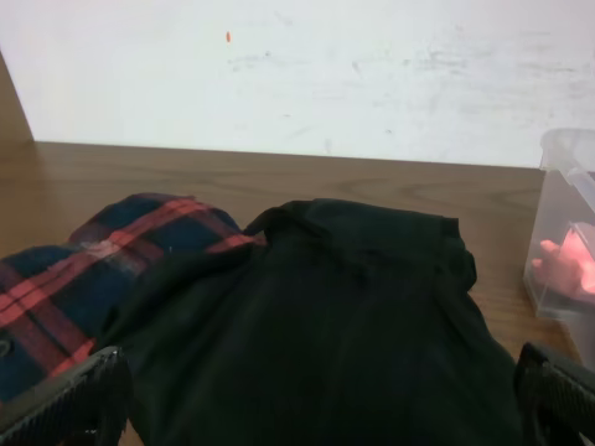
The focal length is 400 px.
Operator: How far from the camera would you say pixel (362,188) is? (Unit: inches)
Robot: 20.6
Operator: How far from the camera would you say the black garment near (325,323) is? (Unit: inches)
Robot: 10.7
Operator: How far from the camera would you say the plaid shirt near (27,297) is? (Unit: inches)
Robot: 10.9
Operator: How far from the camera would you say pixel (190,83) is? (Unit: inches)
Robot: 23.0
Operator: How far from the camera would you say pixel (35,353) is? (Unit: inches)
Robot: 9.9
